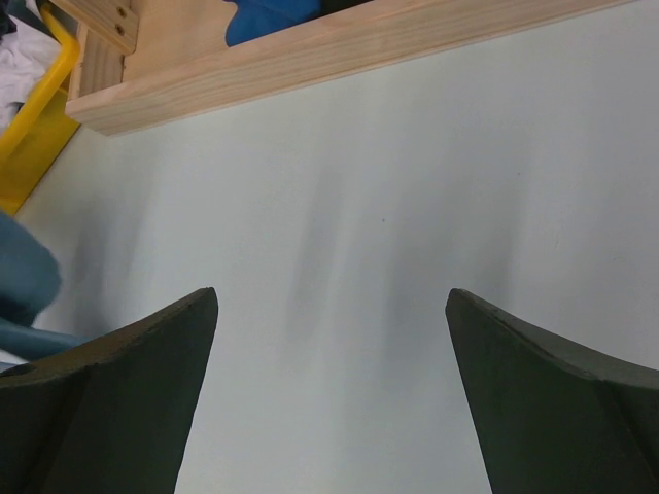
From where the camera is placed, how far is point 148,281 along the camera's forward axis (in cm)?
38.3

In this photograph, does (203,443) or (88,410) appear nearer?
(88,410)

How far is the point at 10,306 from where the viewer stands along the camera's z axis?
31.3 centimetres

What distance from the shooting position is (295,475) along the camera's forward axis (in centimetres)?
29.3

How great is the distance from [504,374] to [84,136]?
0.517 m

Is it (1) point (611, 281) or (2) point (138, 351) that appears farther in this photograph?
(1) point (611, 281)

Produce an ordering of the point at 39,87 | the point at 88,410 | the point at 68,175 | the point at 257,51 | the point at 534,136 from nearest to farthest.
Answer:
1. the point at 88,410
2. the point at 534,136
3. the point at 257,51
4. the point at 39,87
5. the point at 68,175

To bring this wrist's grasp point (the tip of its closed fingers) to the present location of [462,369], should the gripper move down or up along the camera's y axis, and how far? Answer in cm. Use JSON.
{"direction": "down", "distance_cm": 2.4}

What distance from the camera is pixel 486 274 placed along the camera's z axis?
269mm

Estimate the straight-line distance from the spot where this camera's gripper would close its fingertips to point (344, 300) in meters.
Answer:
0.157

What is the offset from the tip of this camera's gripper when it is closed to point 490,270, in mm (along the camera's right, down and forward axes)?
(106, -3, 119)

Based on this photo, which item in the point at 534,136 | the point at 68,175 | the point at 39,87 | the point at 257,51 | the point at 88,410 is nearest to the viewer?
the point at 88,410

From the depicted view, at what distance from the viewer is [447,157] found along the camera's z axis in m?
0.295

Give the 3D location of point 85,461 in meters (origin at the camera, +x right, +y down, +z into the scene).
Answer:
(-0.046, 0.039, 0.073)

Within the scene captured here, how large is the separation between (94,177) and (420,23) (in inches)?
14.68

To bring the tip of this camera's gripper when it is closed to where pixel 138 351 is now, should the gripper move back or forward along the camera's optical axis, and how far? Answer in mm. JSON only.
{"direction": "back", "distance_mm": 59}

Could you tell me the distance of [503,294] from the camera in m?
0.263

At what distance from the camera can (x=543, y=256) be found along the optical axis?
0.846ft

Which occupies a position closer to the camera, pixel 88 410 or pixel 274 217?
pixel 88 410

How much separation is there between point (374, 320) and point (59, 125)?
0.417 meters

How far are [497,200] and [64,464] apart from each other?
0.887 ft

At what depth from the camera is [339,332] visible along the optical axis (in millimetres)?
301

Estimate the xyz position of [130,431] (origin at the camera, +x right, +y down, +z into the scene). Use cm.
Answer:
(-4.5, 4.0, 8.8)

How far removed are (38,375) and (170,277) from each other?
1.047 ft

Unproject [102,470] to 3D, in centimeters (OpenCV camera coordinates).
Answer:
(-4.6, 4.4, 7.9)

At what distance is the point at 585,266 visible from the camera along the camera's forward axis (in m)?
0.248

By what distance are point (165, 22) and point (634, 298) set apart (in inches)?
19.78
